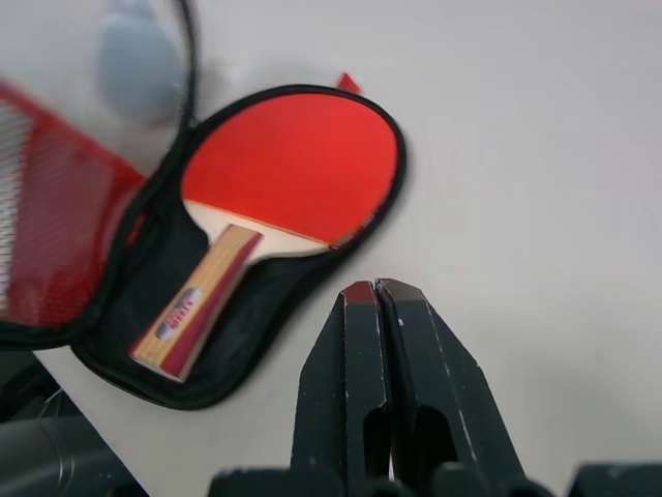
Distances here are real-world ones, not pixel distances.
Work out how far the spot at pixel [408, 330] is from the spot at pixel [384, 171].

~214 millimeters

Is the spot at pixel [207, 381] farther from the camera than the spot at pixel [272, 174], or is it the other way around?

The spot at pixel [272, 174]

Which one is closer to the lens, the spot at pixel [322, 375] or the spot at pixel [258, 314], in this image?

The spot at pixel [322, 375]

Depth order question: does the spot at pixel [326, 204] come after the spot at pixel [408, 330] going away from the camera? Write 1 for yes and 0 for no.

1

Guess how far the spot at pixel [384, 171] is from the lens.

~275 millimeters

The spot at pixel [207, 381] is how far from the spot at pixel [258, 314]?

~43 millimeters

